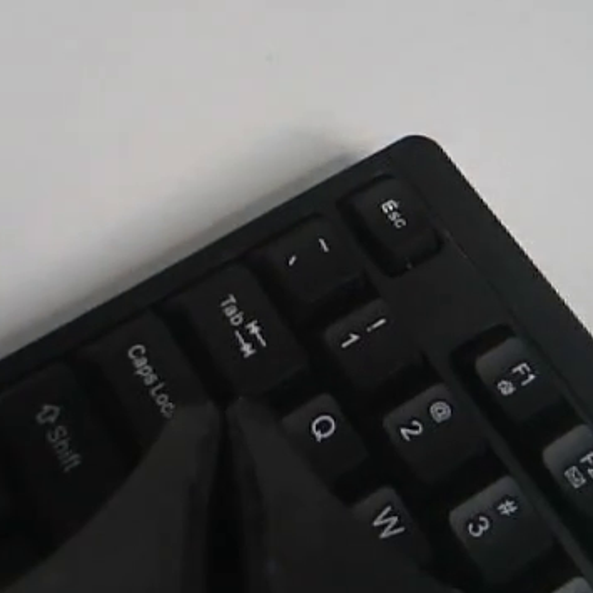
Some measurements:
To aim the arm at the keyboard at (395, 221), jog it 35 mm right and 27 mm up.
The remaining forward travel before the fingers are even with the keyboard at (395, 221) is 54 mm.
